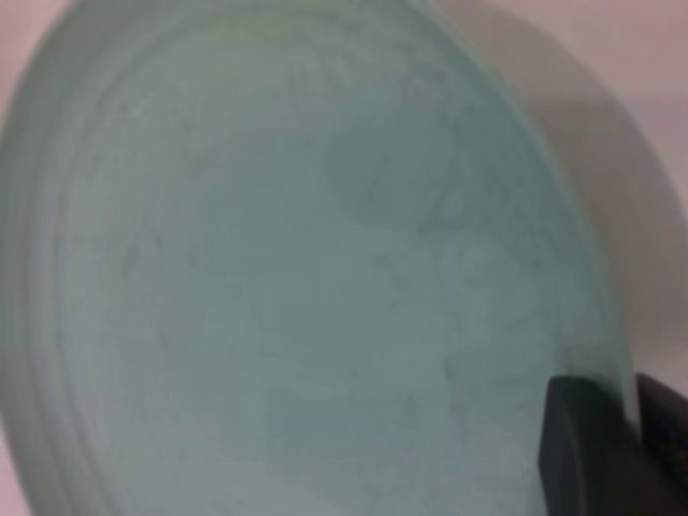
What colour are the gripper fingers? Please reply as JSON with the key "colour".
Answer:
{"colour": "black"}
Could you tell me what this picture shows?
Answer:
A blurry close-up shows a pale, rounded, plate-like object on a pinkish surface, with dark gripper fingers at its edge in the lower right.
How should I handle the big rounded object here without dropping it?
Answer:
Grip it firmly but gently by the rim and keep it steady.
From the camera, how far is the spot at column 216, row 159? No need to be exact.
Answer:
194 millimeters
how far between the spot at column 264, row 118 and the spot at column 414, row 114
No need to be exact.
Answer:
46 millimeters
what's the real distance the plate at column 301, row 280 to the spot at column 319, row 240
No need to be exact.
Answer:
13 millimeters
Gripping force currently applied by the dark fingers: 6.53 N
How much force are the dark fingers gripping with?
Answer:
6.53 N
